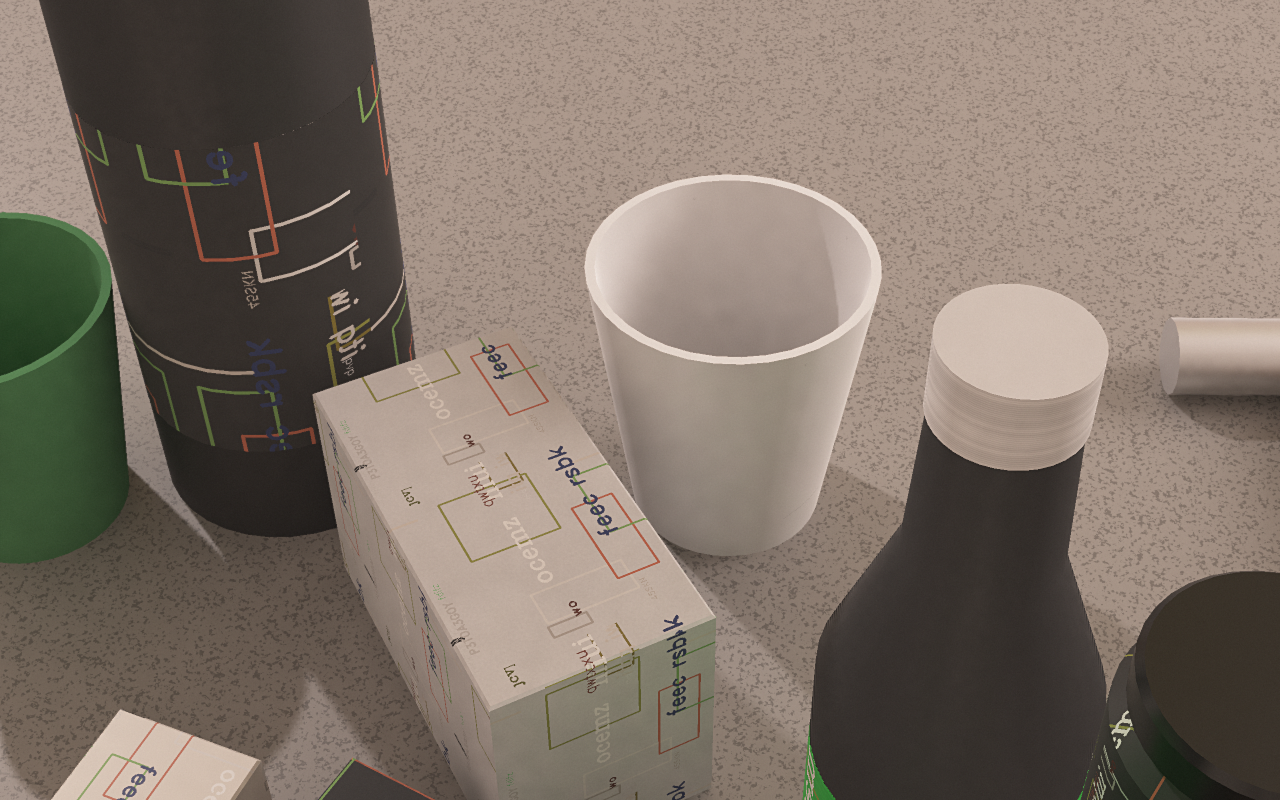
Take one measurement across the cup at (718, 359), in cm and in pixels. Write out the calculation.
Real span ≈ 7.9 cm
Edges: (596, 324), (847, 397)
Span in the image = √((847 - 596)² + (397 - 324)²) = 261 px
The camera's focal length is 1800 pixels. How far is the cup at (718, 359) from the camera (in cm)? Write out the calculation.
Depth = focal length · real span / span in the image = 1800 · 7.9 / 261 = 54.5 cm
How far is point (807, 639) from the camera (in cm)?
55.7
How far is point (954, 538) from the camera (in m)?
0.328
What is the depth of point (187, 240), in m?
0.505
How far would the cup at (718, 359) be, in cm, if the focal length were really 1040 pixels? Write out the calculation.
Depth = focal length · real span / span in the image = 1040 · 7.9 / 261 = 31.5 cm
